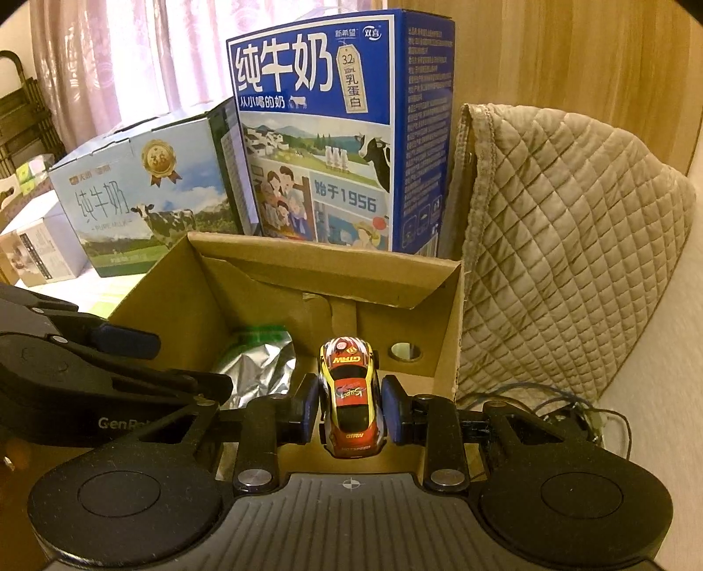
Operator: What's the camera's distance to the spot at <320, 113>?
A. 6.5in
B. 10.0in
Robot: B
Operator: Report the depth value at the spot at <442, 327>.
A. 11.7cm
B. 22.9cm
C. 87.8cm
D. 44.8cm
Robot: B
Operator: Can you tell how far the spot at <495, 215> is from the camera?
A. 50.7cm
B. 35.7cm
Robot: B
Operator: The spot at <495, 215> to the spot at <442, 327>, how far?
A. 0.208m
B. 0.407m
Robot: A
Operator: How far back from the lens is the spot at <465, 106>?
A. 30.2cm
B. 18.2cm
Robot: A
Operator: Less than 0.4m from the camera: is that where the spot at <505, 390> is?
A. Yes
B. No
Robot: B
